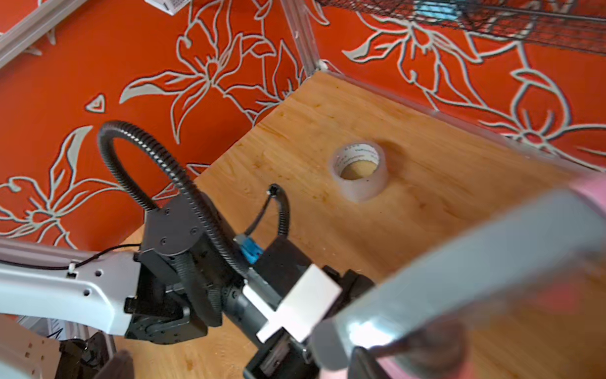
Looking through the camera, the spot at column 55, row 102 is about 55.6cm away.
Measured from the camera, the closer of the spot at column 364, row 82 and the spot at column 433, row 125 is the spot at column 433, row 125.
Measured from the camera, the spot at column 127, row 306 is 27.7cm away.
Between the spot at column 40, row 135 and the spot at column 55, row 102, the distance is 6.8cm.
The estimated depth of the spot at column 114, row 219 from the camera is 74.4cm.
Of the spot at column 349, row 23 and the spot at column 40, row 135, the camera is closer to the spot at column 40, row 135.
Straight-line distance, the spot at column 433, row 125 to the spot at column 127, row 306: 57.9cm.
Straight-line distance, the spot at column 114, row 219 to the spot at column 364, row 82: 67.0cm.
